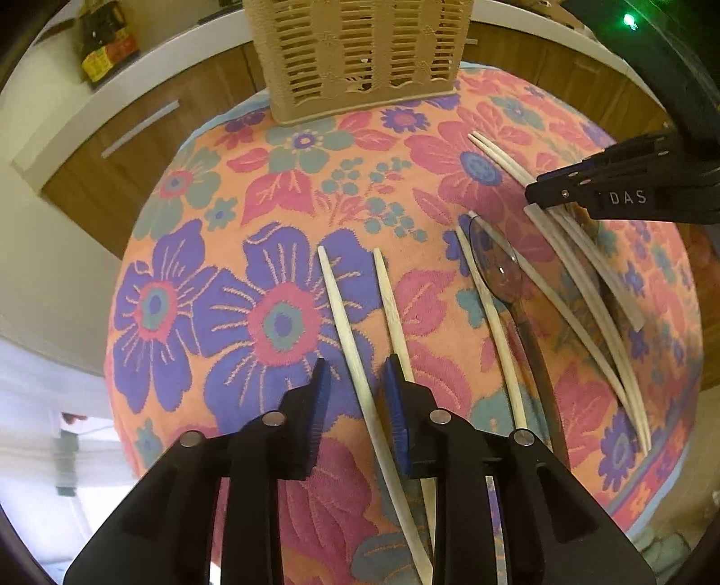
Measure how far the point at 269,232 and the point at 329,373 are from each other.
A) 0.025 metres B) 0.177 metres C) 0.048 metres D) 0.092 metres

D

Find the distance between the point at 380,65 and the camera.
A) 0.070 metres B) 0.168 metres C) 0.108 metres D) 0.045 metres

B

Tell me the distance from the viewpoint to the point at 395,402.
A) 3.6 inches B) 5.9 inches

A

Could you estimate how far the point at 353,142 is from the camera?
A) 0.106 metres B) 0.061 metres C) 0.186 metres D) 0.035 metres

C

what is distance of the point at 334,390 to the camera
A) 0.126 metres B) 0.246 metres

A

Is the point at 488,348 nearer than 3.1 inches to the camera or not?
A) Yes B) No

B

